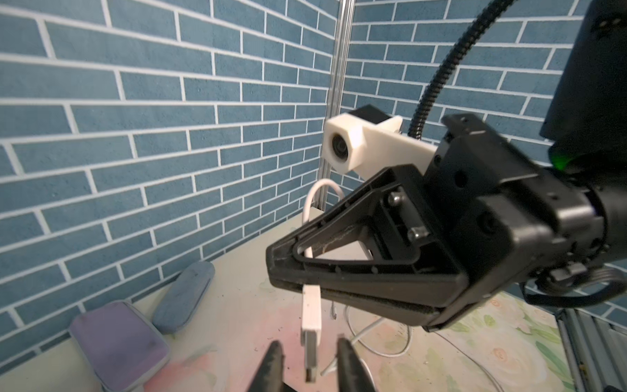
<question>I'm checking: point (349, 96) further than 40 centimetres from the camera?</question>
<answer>yes</answer>
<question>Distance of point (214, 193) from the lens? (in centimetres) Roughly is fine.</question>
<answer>About 52 centimetres from the camera.</answer>
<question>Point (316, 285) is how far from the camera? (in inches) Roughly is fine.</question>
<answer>It's 5 inches away.</answer>
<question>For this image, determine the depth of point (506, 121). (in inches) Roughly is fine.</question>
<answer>Around 22 inches.</answer>
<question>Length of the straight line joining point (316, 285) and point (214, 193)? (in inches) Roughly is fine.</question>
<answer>roughly 18 inches</answer>
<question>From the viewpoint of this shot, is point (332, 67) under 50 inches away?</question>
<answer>yes</answer>
